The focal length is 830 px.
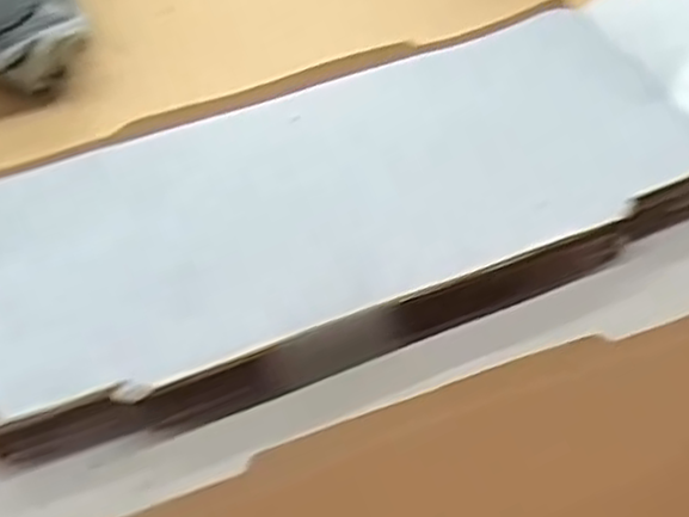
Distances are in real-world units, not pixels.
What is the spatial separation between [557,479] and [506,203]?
240 mm

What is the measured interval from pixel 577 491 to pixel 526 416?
0.064 meters

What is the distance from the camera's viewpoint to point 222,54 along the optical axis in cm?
64.2

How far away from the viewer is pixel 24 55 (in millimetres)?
557

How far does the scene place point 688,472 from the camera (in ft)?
1.876

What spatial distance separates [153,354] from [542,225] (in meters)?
0.223

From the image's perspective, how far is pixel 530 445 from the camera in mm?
617

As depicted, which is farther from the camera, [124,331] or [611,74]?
[611,74]

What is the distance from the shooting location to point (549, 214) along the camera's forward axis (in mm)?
473

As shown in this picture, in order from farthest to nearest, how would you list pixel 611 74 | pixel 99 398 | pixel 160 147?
pixel 611 74, pixel 160 147, pixel 99 398

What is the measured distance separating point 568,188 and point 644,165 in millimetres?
47

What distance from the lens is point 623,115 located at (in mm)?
509

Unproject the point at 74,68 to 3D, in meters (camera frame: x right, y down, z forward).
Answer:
(-0.191, -0.134, 0.587)

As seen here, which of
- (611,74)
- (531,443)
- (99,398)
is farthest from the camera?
(531,443)

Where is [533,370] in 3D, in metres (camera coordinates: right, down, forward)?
(0.138, 0.083, 0.614)

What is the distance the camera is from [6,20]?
55.1 cm

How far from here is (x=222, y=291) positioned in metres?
0.426

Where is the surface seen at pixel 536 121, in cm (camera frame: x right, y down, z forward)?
(11.4, -8.1, 50.3)

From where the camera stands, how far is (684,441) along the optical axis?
57.3cm

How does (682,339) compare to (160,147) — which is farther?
(682,339)

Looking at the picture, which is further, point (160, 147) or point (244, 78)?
point (244, 78)

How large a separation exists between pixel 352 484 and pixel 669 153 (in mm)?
324

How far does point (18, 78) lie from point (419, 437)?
387 mm
